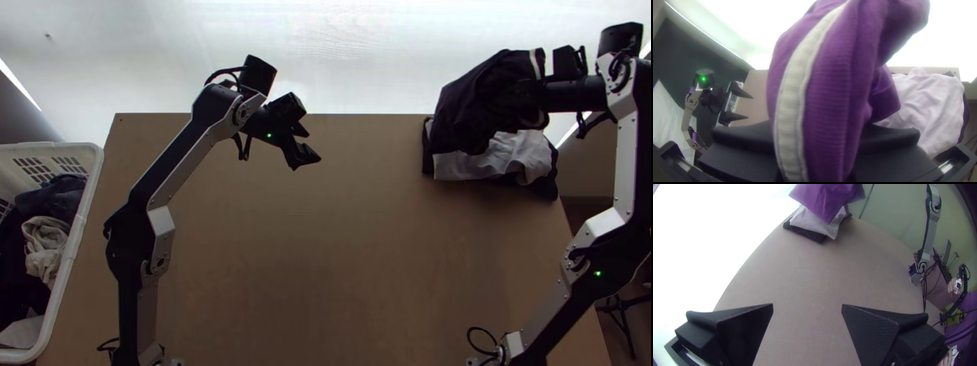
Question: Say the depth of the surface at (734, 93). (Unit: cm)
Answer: 42.4 centimetres

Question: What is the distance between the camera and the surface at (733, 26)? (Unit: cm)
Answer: 62.4 centimetres

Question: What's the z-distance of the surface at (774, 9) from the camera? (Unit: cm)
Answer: 43.3 centimetres

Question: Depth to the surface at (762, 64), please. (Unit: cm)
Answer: 108.0 centimetres

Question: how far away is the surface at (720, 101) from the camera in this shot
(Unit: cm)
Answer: 36.4 centimetres

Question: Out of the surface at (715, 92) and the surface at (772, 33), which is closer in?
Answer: the surface at (715, 92)

